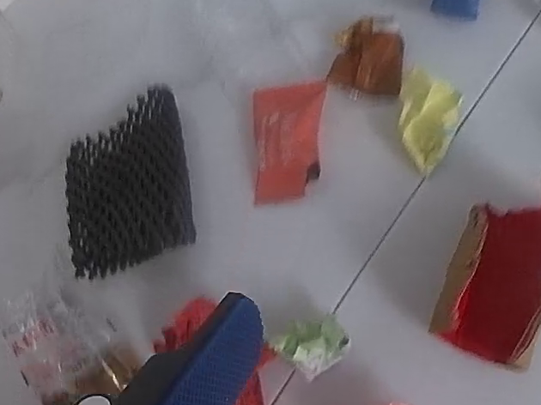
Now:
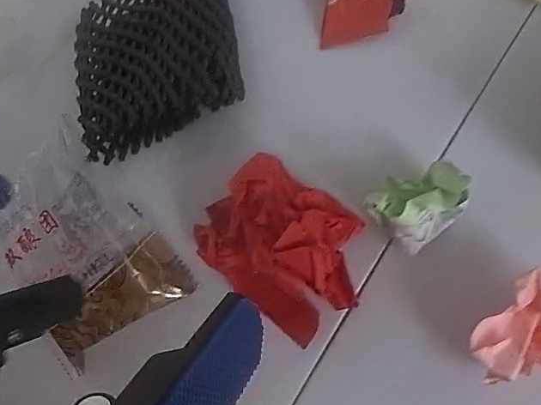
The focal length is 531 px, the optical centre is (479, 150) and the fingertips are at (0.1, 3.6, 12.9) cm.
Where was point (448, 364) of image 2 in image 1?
out of view
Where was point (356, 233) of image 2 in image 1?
[270, 361]
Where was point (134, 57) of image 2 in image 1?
[110, 199]
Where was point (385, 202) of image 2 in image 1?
[285, 343]
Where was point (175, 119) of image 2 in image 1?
[142, 254]
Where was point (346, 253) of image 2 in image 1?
[261, 376]
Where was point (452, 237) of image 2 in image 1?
[340, 369]
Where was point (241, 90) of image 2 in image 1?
[193, 234]
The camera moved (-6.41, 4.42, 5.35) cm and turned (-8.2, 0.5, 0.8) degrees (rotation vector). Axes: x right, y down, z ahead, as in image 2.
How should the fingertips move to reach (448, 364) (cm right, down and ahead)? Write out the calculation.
Match in image 1: out of view, so can't triangulate
Estimated depth ≈ 20.2 cm
Right of the camera ≈ -1.3 cm
Down from the camera ≈ 8.7 cm
Offset = (right, down, depth) - fingertips = (-1.3, 8.7, 20.2) - (0.1, 3.6, 12.9) = (-1.4, 5.1, 7.3) cm
Between the fingers? no
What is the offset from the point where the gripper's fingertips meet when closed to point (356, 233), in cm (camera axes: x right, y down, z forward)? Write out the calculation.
Match in image 1: (270, 361)
Lens distortion: too large to triangulate
Estimated depth ≈ 21.7 cm
Right of the camera ≈ -5.2 cm
Down from the camera ≈ 3.5 cm
Offset = (right, down, depth) - fingertips = (-5.2, 3.5, 21.7) - (0.1, 3.6, 12.9) = (-5.3, -0.1, 8.8) cm
Between the fingers? no
